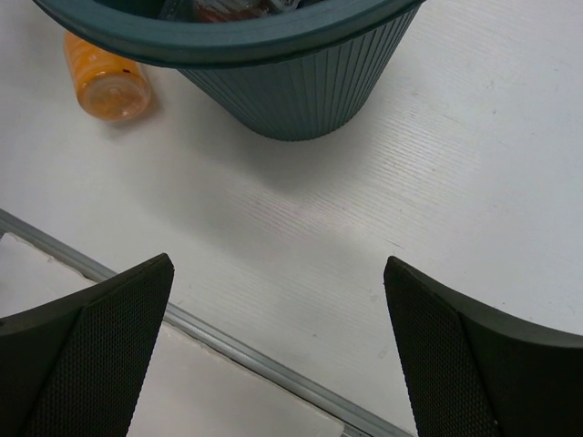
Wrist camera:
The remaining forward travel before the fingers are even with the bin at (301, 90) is 4.0 inches.
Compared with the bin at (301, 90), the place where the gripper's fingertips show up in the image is lower.
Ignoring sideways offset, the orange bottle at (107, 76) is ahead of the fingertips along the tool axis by 8.6 inches.
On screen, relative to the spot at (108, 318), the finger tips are higher.
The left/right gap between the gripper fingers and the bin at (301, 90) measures 0.4 inches to the right.
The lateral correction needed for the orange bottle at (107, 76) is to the left.
